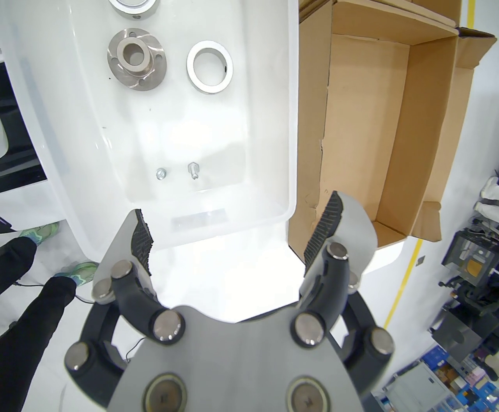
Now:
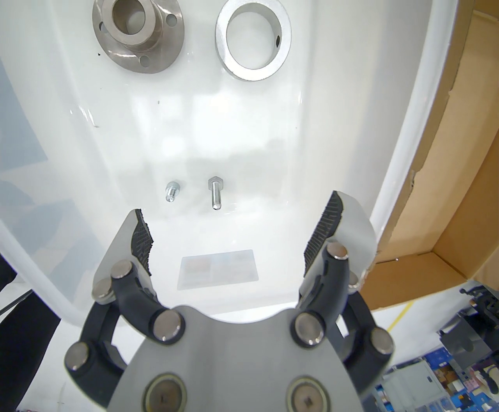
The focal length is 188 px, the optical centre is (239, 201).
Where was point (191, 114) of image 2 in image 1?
[173, 117]
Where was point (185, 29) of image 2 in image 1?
[167, 63]
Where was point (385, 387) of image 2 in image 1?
[390, 397]
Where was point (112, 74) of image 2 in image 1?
[118, 91]
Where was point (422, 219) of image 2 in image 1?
[358, 191]
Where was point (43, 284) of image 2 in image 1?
[74, 219]
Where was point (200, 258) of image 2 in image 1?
[185, 216]
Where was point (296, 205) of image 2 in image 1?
[257, 184]
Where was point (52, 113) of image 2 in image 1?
[71, 118]
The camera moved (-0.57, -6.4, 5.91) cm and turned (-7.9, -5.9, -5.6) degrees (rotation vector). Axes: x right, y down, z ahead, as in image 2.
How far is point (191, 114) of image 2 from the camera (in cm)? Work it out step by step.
Match in image 1: (173, 117)
Lens distortion: small
With the camera's turn undone = (173, 117) rotated by (7.9, 5.9, 5.6) degrees = (200, 81)
Parallax in y = 81 − 114 = -33 px
Pixels from centre = 81 − 201 = -120 px
Depth = (focal length × move down − pixels from centre × move ahead) ÷ parallax = (188 × (-6.4) − (-120) × 5.91) ÷ (-33) = (-1203.2 − (-709.2)) ÷ (-33) = -494 ÷ (-33) = 15.0 cm
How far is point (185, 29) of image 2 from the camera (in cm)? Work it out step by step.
Match in image 1: (167, 63)
Lens distortion: too large to triangulate
Depth ≈ 11.9 cm
